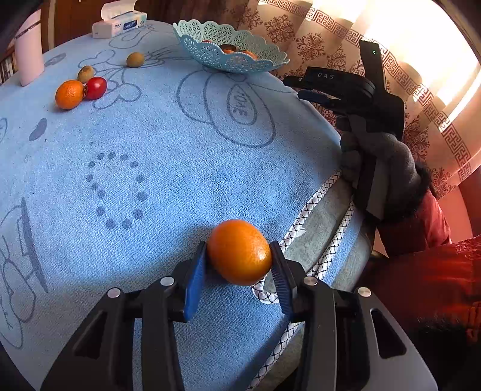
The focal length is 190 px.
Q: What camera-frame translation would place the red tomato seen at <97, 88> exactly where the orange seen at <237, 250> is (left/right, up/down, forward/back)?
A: right: 16.0 cm, down: 15.4 cm, back: 3.6 cm
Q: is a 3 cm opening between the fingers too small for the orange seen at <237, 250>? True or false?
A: true
